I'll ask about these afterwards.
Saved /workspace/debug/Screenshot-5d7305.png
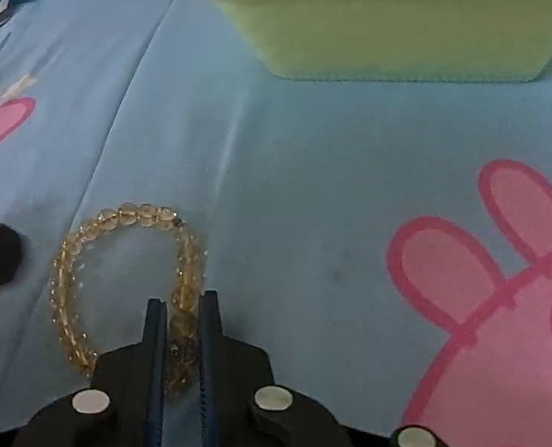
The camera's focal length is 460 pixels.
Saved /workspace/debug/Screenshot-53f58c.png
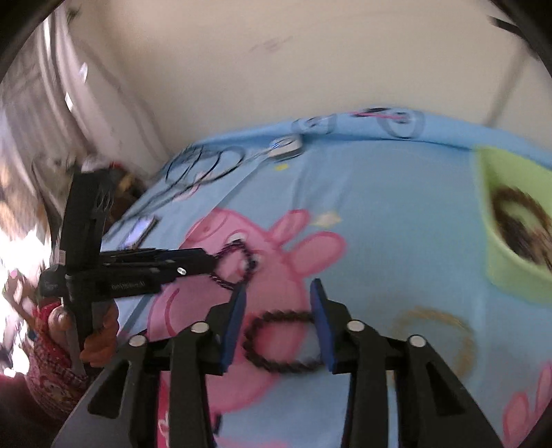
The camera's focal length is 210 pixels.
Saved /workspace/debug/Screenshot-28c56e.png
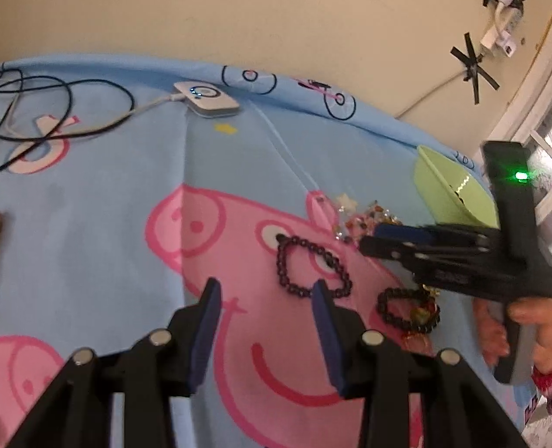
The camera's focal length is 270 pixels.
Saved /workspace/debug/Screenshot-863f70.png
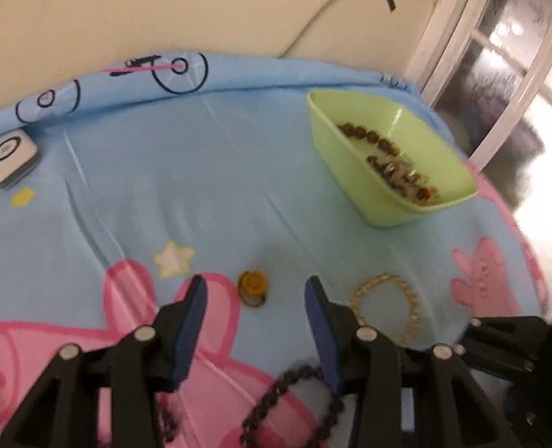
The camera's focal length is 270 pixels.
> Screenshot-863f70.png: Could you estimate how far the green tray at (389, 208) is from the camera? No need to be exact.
19 centimetres or so.
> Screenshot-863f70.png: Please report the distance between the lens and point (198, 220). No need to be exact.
Somewhere near 19 centimetres.
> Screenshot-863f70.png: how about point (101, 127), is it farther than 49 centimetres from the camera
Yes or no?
no
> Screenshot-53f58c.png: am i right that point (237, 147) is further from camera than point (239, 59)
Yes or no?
yes
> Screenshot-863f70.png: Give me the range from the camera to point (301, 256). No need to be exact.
That's 19 centimetres.
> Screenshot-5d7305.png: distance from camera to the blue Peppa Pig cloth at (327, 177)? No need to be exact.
It's roughly 16 centimetres from the lens.
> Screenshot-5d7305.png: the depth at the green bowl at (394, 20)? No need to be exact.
Roughly 15 centimetres from the viewpoint.
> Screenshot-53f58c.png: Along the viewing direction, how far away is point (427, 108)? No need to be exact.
I'd estimate 24 centimetres.
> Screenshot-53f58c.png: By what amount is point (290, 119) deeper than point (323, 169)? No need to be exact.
Point (290, 119) is farther by 11 centimetres.
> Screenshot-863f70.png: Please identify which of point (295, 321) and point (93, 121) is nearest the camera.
Point (295, 321), I think.
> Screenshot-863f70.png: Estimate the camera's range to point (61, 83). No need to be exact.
The camera is 19 centimetres from point (61, 83).
